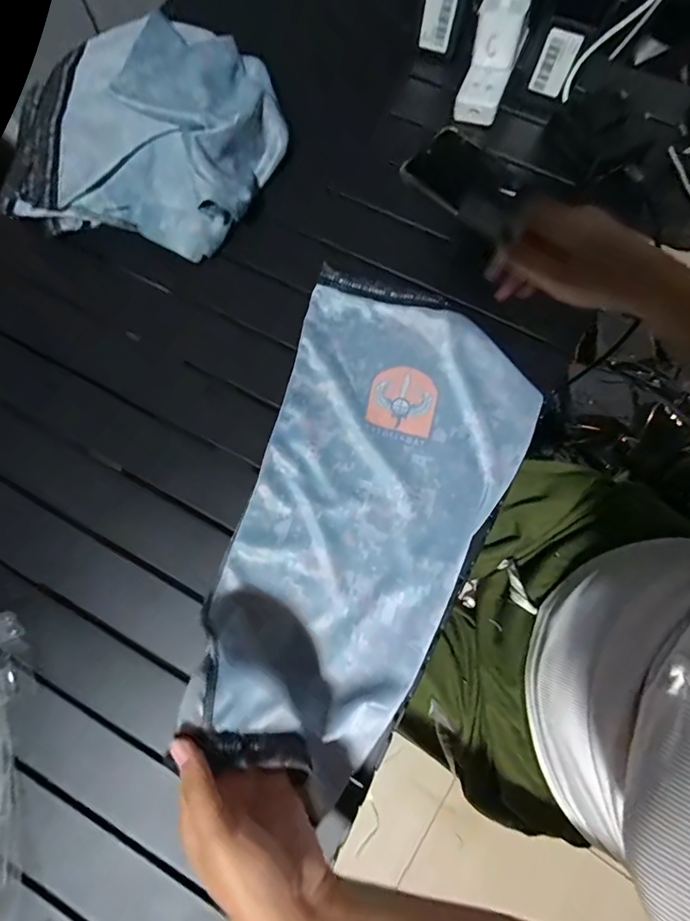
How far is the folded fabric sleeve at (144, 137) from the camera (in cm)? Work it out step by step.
Edges: (25, 99), (278, 166)
True span ≈ 25.8 cm
Span in the image = √((278 - 25)² + (166 - 99)²) = 262 px
Focal length ≈ 430 px
Depth = focal length × true span / span in the image = 430 × 25.8 / 262 = 42.3 cm
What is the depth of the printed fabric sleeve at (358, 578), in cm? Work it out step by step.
Edges: (481, 328), (313, 818)
True span ≈ 40.3 cm
Span in the image = √((481 - 313)² + (818 - 328)²) = 518 px
Depth = focal length × true span / span in the image = 430 × 40.3 / 518 = 33.5 cm
